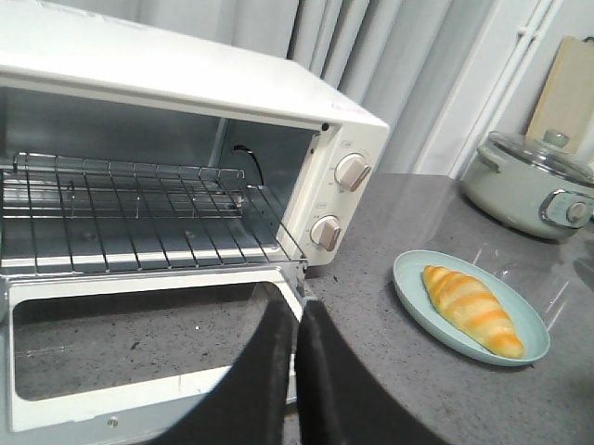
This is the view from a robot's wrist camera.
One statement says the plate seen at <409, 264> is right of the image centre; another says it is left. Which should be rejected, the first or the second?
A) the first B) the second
B
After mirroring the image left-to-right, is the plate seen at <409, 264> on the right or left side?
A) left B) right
A
